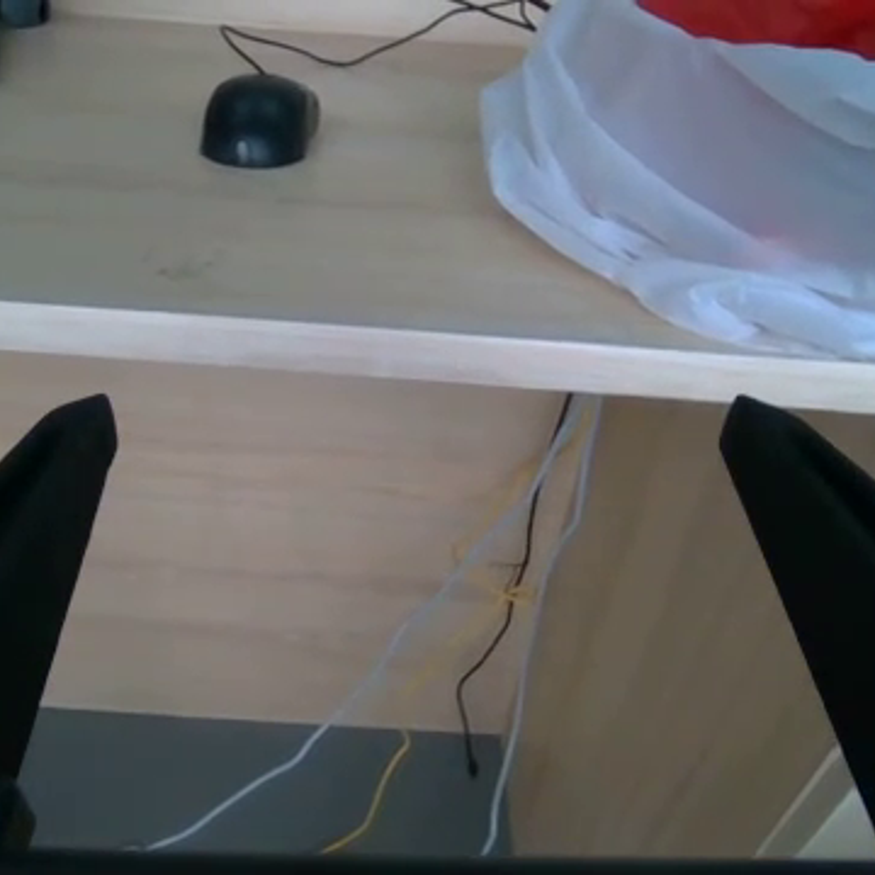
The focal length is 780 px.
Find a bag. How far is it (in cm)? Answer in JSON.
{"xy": [805, 168], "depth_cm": 22.7}
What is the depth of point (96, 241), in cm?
29.7
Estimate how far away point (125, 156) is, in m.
0.375
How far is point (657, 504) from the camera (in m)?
0.646
